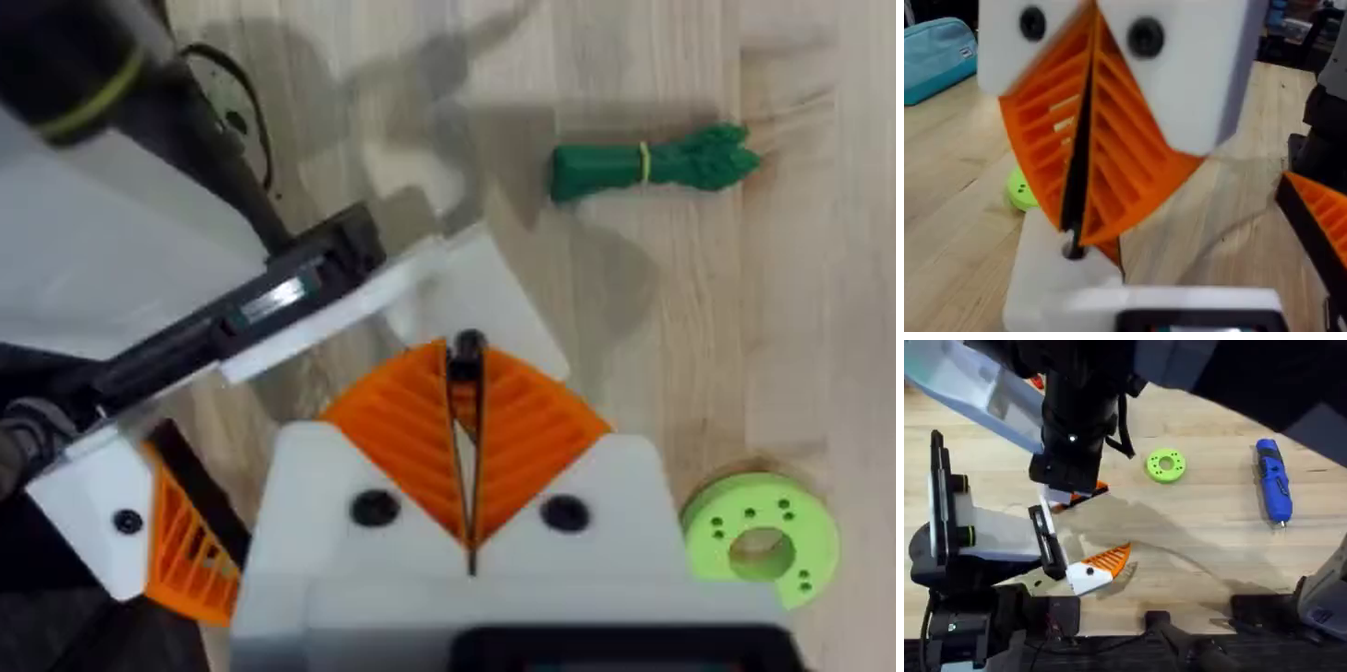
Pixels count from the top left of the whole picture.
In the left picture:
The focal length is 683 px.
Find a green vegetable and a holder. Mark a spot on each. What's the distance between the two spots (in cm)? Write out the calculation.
Green vegetable: at (654, 163), depth ≈ 33.8 cm
Holder: at (710, 531), depth ≈ 39.2 cm
Offset in the image plane ≈ 20.4 cm
Depth offset = 39.2 − 33.8 = 5.4 cm
Distance = √(offset in the image plane² + depth offset²) = √(20.4² + 5.4²) = 21.1 cm
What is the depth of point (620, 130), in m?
0.35
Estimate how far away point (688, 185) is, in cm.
34.9
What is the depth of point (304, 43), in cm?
35.5
